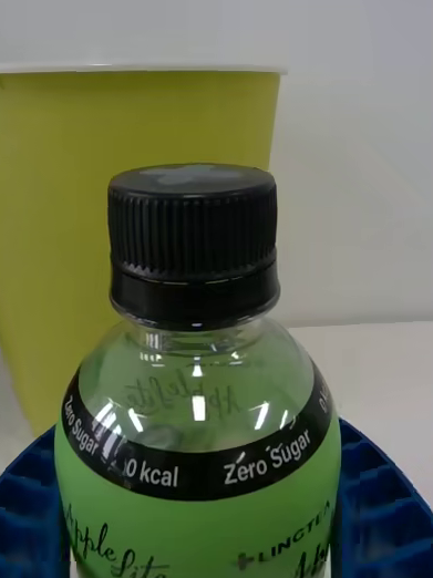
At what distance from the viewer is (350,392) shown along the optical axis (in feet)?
1.136

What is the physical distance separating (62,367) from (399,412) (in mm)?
243

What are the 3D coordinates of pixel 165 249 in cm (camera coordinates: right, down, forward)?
(-1.0, -0.8, 8.7)

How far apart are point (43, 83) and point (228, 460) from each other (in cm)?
14.3

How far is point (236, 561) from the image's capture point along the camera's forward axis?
0.092 meters

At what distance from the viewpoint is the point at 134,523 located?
0.091m

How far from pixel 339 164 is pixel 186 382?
0.327 metres

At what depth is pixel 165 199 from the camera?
0.276ft

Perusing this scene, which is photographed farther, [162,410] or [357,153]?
[357,153]

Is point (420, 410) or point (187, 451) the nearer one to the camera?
point (187, 451)

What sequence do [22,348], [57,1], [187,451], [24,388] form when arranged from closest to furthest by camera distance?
[187,451]
[22,348]
[24,388]
[57,1]

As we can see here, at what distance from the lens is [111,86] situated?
0.157 meters

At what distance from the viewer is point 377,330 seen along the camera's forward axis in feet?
1.416

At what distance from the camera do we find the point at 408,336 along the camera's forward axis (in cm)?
42.4

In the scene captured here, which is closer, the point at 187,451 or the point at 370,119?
the point at 187,451

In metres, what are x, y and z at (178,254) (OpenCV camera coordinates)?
(-0.008, -0.007, 0.087)

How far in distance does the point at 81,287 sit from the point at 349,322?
1.055 feet

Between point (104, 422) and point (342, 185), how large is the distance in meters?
0.340

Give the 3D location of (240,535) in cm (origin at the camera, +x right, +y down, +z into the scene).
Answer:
(0.5, 5.1, 9.1)

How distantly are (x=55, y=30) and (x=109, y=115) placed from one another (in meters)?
0.201

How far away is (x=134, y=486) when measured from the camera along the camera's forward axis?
0.295 ft

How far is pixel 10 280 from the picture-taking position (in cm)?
20.9

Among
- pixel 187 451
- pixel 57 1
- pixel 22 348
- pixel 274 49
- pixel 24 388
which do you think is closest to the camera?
pixel 187 451
